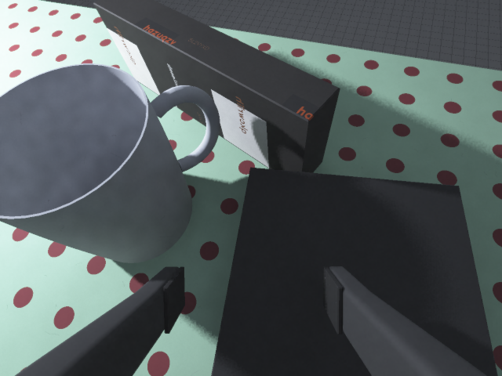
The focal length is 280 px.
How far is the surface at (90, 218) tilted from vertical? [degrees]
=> around 2 degrees
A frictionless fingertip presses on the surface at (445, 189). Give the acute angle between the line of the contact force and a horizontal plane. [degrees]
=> around 90 degrees
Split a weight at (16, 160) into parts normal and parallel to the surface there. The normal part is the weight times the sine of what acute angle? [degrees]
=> around 2 degrees
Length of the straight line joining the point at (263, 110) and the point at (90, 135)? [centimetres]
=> around 12.6 centimeters
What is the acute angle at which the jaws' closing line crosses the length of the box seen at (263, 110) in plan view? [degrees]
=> around 40 degrees
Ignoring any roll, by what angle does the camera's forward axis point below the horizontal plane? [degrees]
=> around 61 degrees
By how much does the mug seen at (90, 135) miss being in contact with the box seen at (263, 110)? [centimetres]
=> around 1.1 centimeters
